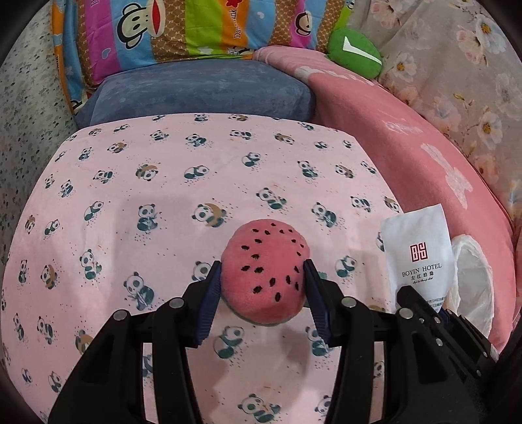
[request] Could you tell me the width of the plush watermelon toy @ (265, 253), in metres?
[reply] 0.045 m
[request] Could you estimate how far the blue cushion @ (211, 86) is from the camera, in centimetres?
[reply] 46.4 cm
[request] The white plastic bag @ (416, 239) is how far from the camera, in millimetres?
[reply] 135 mm
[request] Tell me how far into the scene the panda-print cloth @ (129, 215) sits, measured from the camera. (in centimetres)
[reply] 19.5 cm
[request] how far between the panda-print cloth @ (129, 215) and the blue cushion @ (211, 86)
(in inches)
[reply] 17.4 in
